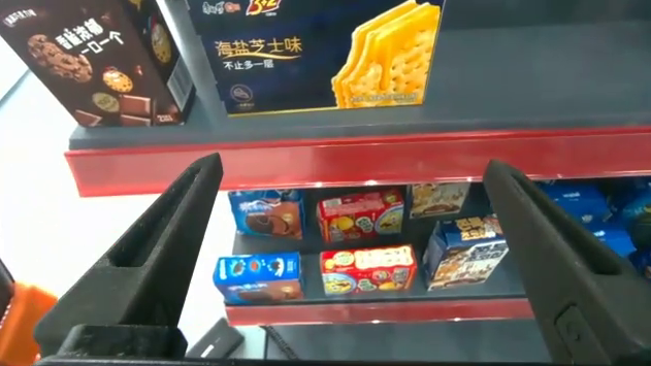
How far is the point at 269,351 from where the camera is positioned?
0.893 metres

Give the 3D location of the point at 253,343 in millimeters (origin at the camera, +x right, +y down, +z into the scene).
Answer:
(-204, 457, 960)

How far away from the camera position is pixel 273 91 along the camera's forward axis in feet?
0.815

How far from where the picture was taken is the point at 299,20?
208 mm

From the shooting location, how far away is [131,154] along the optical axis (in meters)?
0.257

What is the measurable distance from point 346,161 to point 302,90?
0.061 m

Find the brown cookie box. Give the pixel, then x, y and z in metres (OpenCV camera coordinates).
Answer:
[94, 60], at (-0.151, -0.080, 0.223)

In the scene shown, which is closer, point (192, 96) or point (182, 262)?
point (182, 262)

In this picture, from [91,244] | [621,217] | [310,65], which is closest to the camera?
[310,65]

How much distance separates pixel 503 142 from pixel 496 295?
41.9 cm

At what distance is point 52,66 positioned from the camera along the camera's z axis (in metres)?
0.227

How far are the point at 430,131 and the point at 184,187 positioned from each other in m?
0.196

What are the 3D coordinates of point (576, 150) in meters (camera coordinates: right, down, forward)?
(0.192, -0.025, 0.258)

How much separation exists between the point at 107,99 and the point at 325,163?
0.165 meters

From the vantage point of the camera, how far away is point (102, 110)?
25.6 centimetres

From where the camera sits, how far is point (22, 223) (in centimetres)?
121.4

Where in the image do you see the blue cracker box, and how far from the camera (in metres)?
(331,55), 0.227 metres

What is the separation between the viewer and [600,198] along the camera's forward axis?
517 millimetres

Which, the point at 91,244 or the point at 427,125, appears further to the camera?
the point at 91,244
